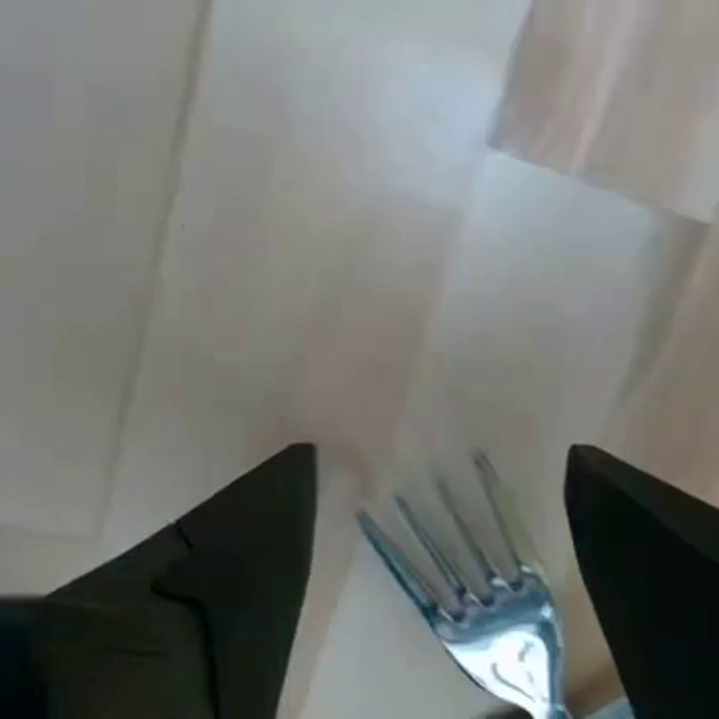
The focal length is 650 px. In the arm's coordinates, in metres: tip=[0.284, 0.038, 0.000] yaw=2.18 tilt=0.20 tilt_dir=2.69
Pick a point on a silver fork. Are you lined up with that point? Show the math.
Silver fork: pixel (500, 630)
Where the gripper would land: (436, 462)
Offset right in the image ≈ 0.013 m
Offset up in the image ≈ -0.035 m
Image right, in the arm's axes = (cos(yaw), sin(yaw)) = (cos(2.18), sin(2.18)) = (-0.572, 0.820)
Image up, in the arm's axes = (-sin(yaw), cos(yaw)) = (-0.820, -0.572)
Move = offset right × image right + offset up × image up = 0.013 × (-0.572, 0.820) + (-0.035) × (-0.820, -0.572) = (0.021, 0.031) m
Goal = tip + move = (0.284, 0.038) + (0.021, 0.031) = (0.305, 0.069) m
Distance to move = √(0.021² + 0.031²) = 0.037 m
Lined up (within 0.02 m)? 0.037 ≥ 0.02, so no
